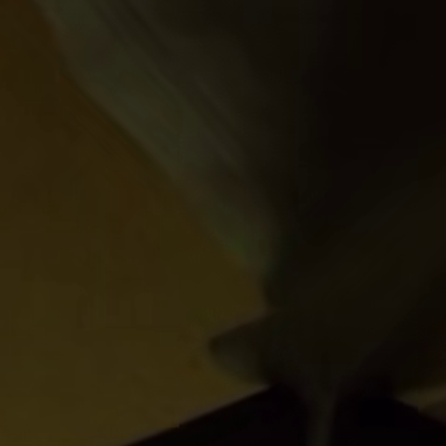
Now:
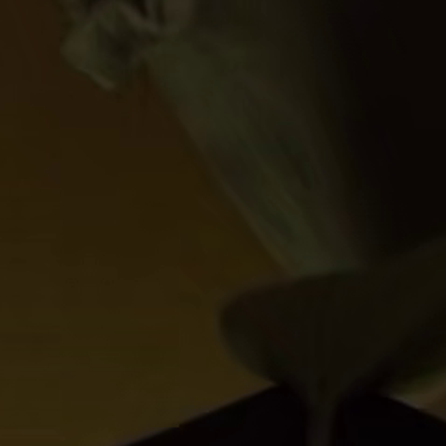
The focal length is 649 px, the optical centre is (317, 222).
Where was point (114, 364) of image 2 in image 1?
out of view
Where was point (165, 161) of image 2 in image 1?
out of view
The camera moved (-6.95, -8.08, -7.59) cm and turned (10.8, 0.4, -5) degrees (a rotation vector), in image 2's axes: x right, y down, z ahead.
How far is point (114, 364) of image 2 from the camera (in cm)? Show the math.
Match in image 1: out of view, so can't triangulate
Depth by eye ≈ 21.4 cm
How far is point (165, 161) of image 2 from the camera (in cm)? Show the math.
Match in image 1: out of view, so can't triangulate
Depth by eye ≈ 20.4 cm
